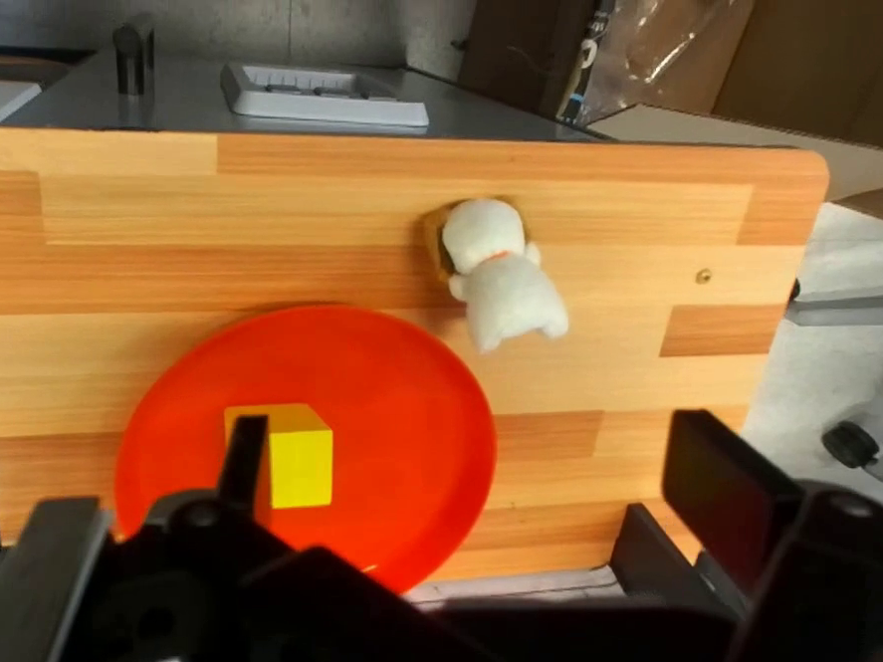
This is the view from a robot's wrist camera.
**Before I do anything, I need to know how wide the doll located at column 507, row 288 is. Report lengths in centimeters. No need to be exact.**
5 cm.

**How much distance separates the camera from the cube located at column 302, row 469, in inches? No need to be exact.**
13 in.

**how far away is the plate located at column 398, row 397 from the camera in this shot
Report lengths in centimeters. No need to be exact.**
37 cm.

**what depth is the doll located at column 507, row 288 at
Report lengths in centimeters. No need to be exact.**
32 cm.

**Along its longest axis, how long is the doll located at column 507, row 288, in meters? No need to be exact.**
0.07 m.

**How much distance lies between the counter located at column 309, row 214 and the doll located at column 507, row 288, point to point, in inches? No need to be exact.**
4 in.

